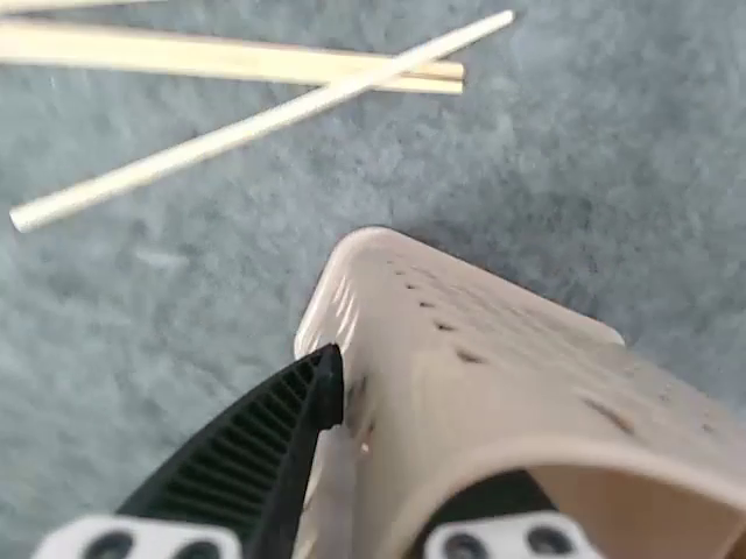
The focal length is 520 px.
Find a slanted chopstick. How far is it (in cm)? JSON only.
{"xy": [255, 122], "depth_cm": 19.6}
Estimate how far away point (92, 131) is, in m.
0.19
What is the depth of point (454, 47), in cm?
20.0
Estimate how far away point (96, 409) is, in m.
0.21
